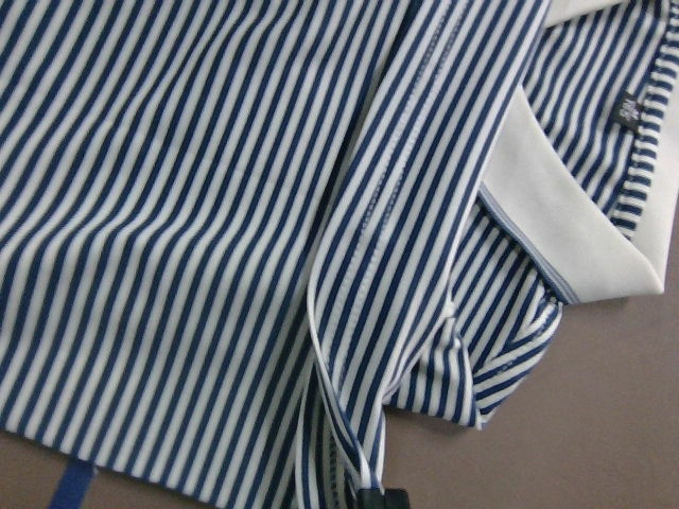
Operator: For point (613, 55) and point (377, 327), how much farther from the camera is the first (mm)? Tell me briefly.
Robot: 40 millimeters.
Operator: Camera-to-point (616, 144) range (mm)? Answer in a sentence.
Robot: That's 213 millimeters.
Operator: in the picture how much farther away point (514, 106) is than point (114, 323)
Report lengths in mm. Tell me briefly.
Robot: 34 millimeters behind.
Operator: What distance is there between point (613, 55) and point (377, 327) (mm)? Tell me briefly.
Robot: 164 millimeters
